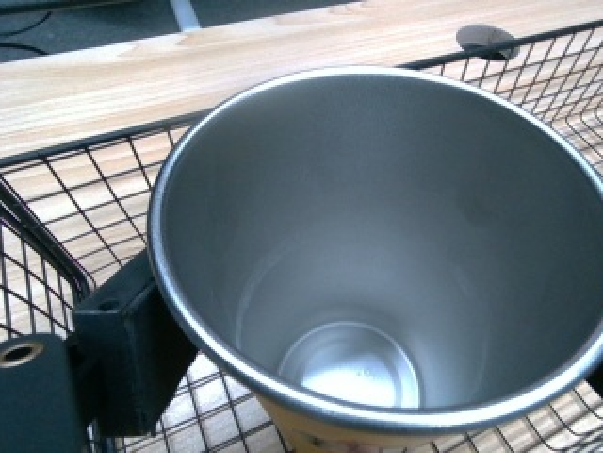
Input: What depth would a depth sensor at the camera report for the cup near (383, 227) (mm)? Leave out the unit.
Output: 121
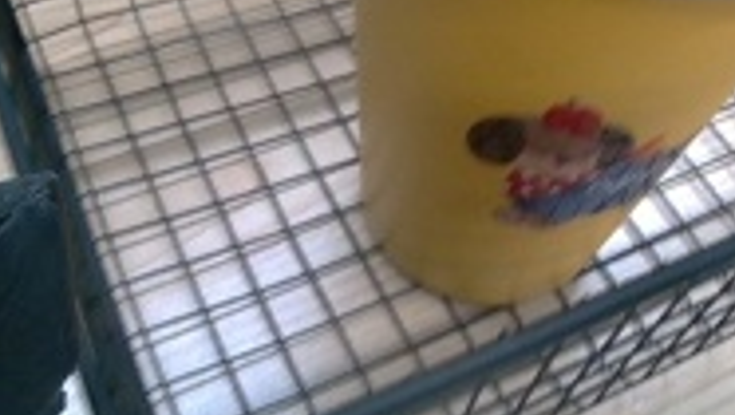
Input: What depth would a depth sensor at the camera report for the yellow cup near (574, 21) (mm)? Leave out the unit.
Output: 106
